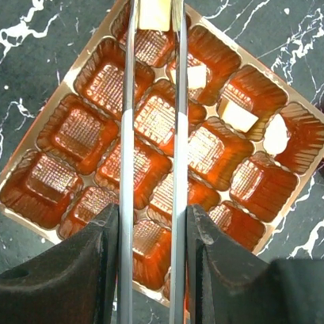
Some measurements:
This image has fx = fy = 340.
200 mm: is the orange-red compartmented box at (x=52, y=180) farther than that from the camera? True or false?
true
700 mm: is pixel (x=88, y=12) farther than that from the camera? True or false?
false
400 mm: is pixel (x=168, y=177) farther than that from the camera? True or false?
false
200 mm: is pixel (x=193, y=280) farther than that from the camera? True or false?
false
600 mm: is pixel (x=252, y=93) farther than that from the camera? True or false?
false
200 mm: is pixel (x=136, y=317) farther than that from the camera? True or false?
true
